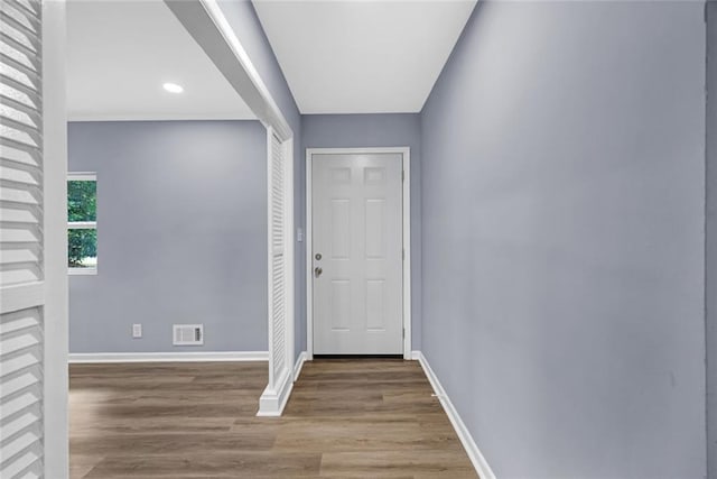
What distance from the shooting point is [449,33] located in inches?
101

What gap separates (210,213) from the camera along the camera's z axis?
4238 mm

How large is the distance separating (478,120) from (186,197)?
3.10 metres

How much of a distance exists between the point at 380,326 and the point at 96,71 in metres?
3.24

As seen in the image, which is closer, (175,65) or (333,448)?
(333,448)

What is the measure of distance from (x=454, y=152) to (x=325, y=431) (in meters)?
1.97

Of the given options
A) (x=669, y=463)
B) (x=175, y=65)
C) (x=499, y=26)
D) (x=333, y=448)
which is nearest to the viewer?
(x=669, y=463)

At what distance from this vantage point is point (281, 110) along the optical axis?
3.09 m

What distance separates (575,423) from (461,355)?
138 centimetres

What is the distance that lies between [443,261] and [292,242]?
4.06 feet

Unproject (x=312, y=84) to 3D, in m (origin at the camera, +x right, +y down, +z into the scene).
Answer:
(-0.37, -1.23, 3.38)

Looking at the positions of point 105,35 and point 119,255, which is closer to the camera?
point 105,35

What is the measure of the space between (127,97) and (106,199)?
1.12 m

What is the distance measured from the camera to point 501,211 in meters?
1.89

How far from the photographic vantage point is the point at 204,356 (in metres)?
4.24

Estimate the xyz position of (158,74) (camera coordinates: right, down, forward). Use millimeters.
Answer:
(-1496, -1232, 3164)

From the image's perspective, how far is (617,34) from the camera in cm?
102

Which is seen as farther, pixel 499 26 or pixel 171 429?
pixel 171 429

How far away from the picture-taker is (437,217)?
133 inches

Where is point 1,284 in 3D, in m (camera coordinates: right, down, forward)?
(-0.56, 0.07, 0.66)

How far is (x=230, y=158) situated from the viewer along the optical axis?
13.9ft

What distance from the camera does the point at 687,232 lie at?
2.68 ft

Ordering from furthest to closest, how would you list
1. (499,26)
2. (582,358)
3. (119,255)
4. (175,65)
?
1. (119,255)
2. (175,65)
3. (499,26)
4. (582,358)
